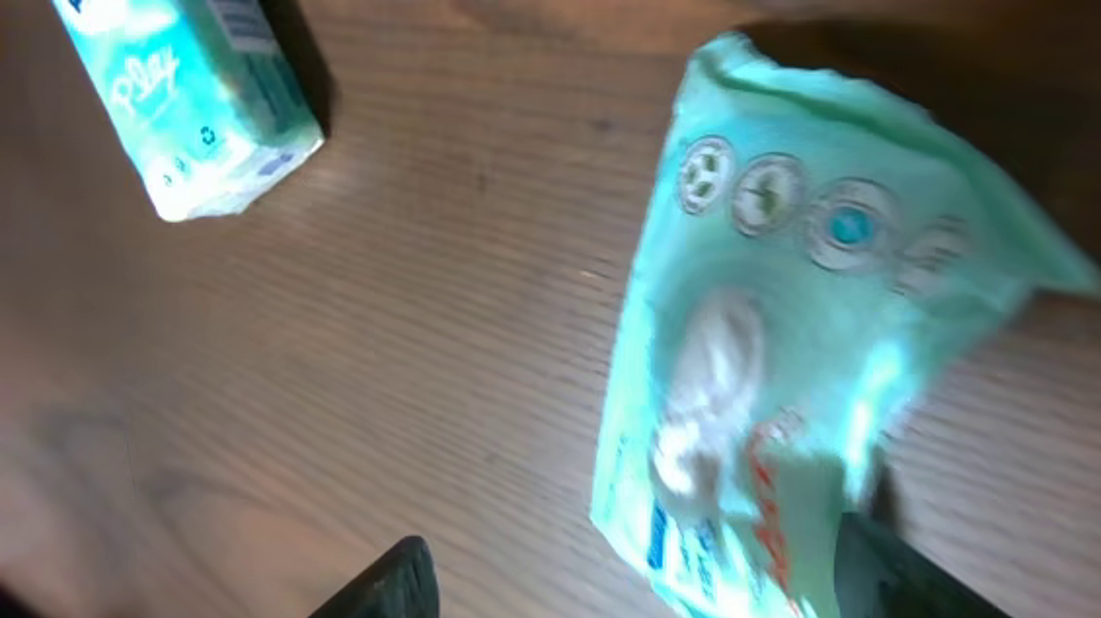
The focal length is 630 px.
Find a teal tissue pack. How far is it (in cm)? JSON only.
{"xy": [191, 77], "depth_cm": 16.2}
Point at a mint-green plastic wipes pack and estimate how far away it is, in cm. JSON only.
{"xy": [850, 246], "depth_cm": 9.6}
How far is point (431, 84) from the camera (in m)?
0.164
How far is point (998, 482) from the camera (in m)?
0.128
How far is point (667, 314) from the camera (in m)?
0.119
